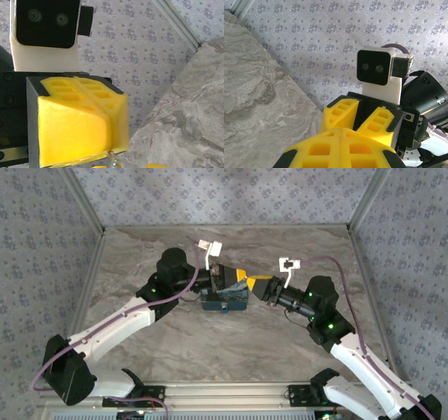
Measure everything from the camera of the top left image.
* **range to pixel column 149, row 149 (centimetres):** 63.6
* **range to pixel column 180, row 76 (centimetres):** 79.5
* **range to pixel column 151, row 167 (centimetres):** 8.3
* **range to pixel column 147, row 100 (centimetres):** 85.8
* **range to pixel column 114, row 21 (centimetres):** 80.0
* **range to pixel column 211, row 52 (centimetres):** 75.2
